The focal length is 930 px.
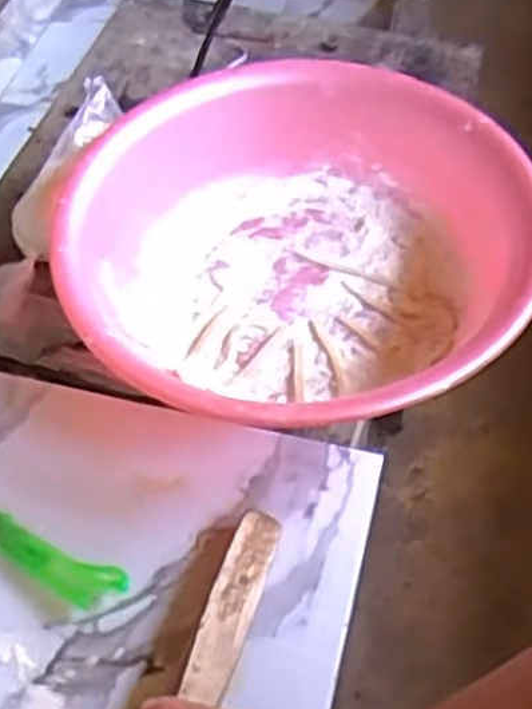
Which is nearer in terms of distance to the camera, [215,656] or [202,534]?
[215,656]

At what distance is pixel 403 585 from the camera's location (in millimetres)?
1604

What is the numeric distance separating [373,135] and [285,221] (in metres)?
0.13

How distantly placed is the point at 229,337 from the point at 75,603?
273mm

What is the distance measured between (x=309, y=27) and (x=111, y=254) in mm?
495

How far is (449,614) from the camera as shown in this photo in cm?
156.5

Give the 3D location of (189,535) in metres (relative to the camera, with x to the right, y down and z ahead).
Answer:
(-0.059, 0.137, 0.741)

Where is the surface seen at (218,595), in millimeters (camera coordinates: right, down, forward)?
(-33, 167, 680)

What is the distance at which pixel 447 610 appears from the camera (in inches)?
61.73

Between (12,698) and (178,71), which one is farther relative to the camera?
(178,71)

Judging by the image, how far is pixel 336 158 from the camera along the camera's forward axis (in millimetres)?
976

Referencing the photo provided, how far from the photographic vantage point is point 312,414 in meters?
0.68

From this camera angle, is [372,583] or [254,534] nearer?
[254,534]

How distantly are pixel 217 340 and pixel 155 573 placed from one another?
0.23m

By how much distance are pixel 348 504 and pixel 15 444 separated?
278mm

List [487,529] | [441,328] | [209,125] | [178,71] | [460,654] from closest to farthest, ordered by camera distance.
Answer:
[441,328]
[209,125]
[178,71]
[460,654]
[487,529]

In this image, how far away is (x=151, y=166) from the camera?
36.35 inches

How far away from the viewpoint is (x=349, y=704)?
1.47 metres

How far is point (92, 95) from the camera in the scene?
916mm

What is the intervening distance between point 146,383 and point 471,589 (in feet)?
3.46

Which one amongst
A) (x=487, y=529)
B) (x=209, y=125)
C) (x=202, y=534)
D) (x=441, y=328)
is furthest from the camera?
(x=487, y=529)

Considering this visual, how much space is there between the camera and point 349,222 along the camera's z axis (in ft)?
3.12

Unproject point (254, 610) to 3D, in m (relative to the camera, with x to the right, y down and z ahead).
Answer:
(-0.007, 0.179, 0.686)
